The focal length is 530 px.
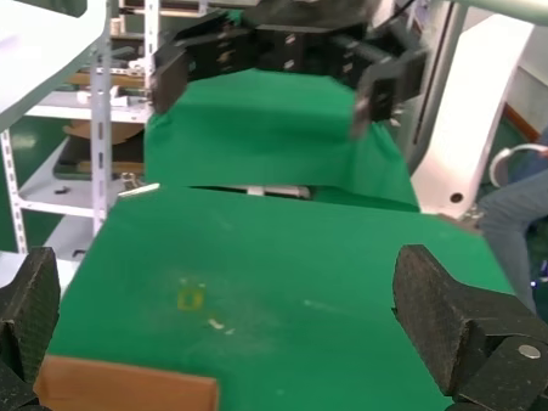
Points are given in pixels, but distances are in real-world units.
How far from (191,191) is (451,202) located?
137.0cm

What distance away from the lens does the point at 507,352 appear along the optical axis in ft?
0.356

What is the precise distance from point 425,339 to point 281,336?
1.635 feet

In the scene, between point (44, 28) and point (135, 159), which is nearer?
point (44, 28)

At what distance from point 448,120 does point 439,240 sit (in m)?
1.125

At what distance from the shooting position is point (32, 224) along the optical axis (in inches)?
77.72

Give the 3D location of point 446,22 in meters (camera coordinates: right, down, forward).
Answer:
(0.521, -0.564, 1.760)

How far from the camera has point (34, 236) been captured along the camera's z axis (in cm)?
191.7

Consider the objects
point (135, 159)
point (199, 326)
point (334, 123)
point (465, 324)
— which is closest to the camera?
point (465, 324)

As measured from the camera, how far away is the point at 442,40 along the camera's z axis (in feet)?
5.849

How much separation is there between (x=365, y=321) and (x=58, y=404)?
14.61 inches

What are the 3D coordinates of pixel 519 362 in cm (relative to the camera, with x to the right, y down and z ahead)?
(4.5, 3.0, 10.5)

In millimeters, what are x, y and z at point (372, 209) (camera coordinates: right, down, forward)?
(157, 8, 909)

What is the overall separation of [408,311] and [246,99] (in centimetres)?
124.0

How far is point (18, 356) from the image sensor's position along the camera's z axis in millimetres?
109

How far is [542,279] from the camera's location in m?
2.298

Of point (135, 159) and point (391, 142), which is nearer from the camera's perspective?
point (391, 142)

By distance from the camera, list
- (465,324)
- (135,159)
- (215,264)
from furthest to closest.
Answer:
(135,159)
(215,264)
(465,324)

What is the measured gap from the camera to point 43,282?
12.9 cm

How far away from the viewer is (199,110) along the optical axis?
1.328 meters

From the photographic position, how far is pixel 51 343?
557 mm

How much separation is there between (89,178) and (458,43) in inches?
50.38

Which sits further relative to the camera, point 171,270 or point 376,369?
point 171,270
